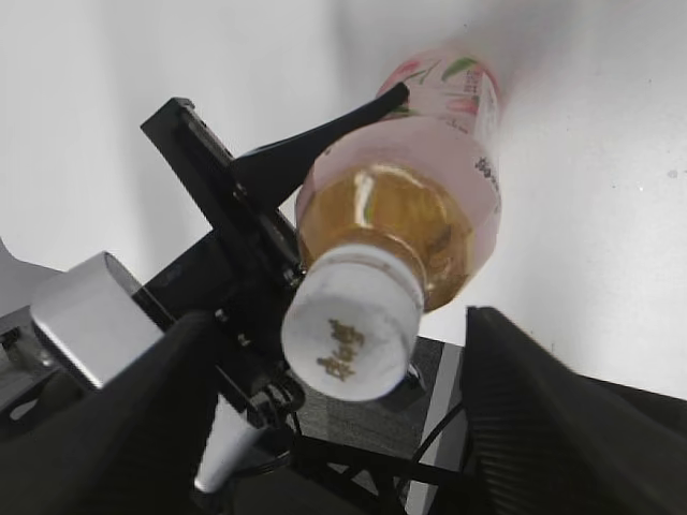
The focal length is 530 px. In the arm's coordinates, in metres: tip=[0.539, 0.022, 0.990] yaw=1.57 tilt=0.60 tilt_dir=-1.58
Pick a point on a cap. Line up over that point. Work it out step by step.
Cap: at (351, 322)
Spot straight below the gripper: (341, 347)
Gap right in the picture ≈ 0.002 m
Gap up in the picture ≈ 0.007 m
Picture right, in the arm's axes = (cos(yaw), sin(yaw)) = (cos(1.57), sin(1.57)) = (0.001, 1.000)
Picture up, in the arm's axes = (-sin(yaw), cos(yaw)) = (-1.000, 0.001)
Move = gap right * picture right + gap up * picture up = 0.002 * (0.001, 1.000) + 0.007 * (-1.000, 0.001) = (-0.007, 0.002) m
Target = tip + move = (0.539, 0.022) + (-0.007, 0.002) = (0.532, 0.024) m
Length of the move = sqrt((-0.007)^2 + 0.002^2) = 0.007 m
Lined up already (within 0.02 m)? 0.007 < 0.02, so yes
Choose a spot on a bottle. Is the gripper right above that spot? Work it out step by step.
Bottle: at (399, 201)
Spot straight below the gripper: (341, 347)
Gap right in the picture ≈ -0.007 m, after correcting for the viewing angle (in raw pixels, the point is right of the landing spot)
Gap up in the picture ≈ 0.023 m
Picture right, in the arm's axes = (cos(yaw), sin(yaw)) = (cos(1.57), sin(1.57)) = (0.001, 1.000)
Picture up, in the arm's axes = (-sin(yaw), cos(yaw)) = (-1.000, 0.001)
Move = gap right * picture right + gap up * picture up = -0.007 * (0.001, 1.000) + 0.023 * (-1.000, 0.001) = (-0.023, -0.007) m
Target = tip + move = (0.539, 0.022) + (-0.023, -0.007) = (0.516, 0.015) m
Length of the move = sqrt((-0.023)^2 + (-0.007)^2) = 0.024 m
Lined up (within 0.02 m)? 0.024 >= 0.02, so no
